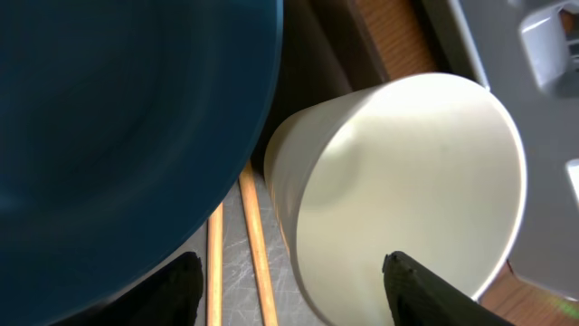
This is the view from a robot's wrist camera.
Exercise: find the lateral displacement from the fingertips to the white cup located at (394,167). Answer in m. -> Right 0.047 m
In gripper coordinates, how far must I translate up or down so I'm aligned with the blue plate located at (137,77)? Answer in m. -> Up 0.050 m
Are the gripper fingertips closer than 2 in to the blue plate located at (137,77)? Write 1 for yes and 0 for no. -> 0
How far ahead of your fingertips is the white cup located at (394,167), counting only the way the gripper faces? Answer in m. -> 0.047 m
